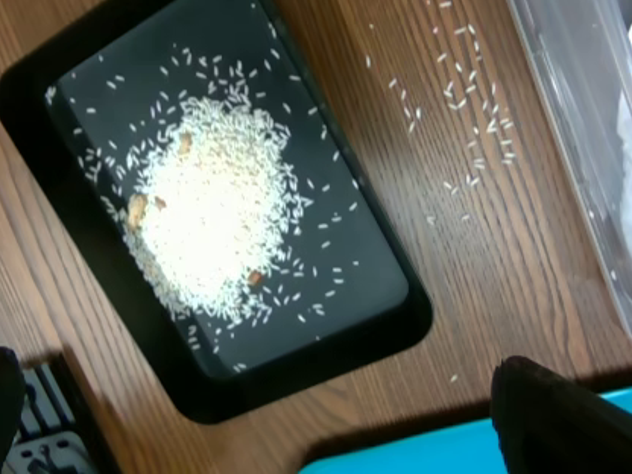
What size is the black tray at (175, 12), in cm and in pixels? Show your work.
True size ≈ 28.8 cm
Edges: (105, 3), (311, 384)
Size in pixels = sqrt((311 - 105)^2 + (384 - 3)^2) = 433 px
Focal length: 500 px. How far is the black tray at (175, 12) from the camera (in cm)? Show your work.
Depth = focal length * true size / size in pixels = 500 * 28.8 / 433 = 33.3 cm
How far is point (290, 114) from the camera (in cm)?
32.0
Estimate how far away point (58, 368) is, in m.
0.397
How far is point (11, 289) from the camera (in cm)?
39.0
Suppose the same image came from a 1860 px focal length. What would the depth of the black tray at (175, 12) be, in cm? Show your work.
Depth = focal length * true size / size in pixels = 1860 * 28.8 / 433 = 123.7 cm
